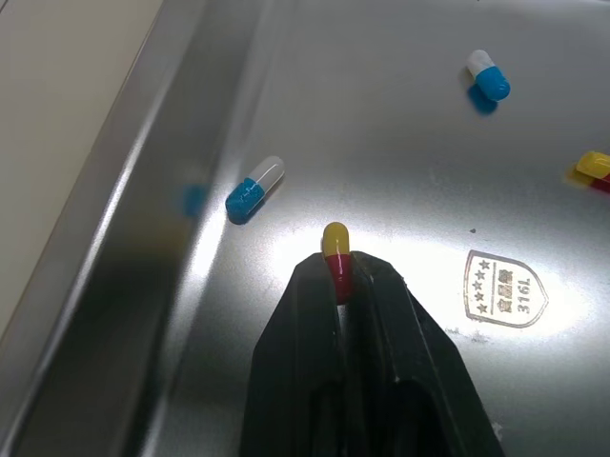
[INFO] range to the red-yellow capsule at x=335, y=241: 0.103 m
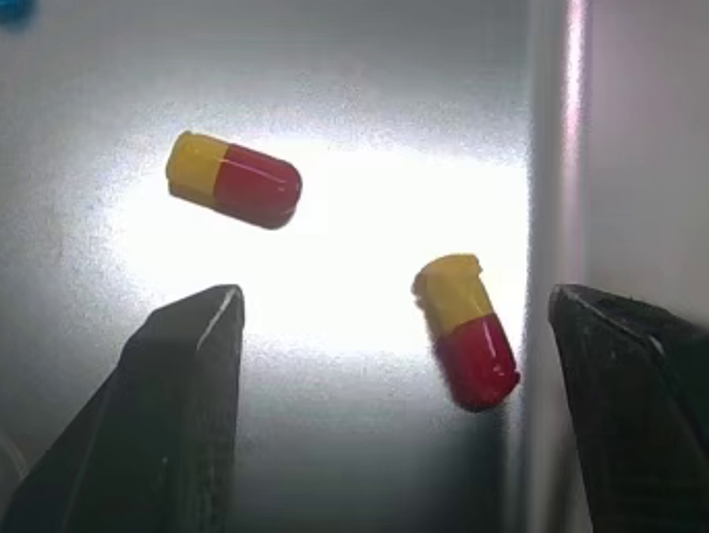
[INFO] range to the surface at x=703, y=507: 0.068 m
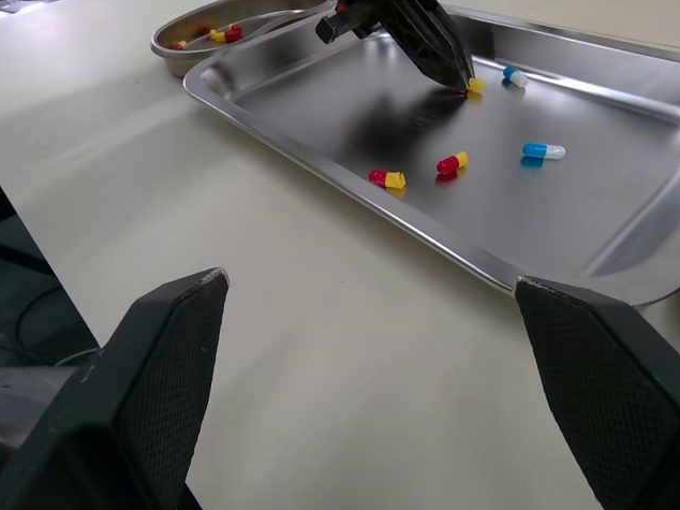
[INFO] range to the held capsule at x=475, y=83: 0.281 m
